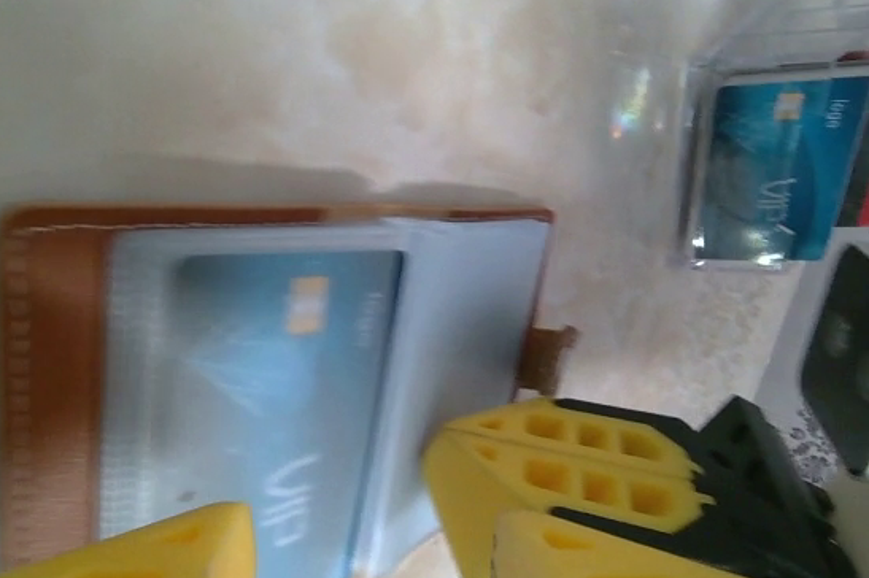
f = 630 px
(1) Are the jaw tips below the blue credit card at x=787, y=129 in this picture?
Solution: Yes.
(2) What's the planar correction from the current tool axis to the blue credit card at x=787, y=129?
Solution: Right 17.0 cm, up 2.6 cm.
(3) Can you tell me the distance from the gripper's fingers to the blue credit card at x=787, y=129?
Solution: 25.9 cm.
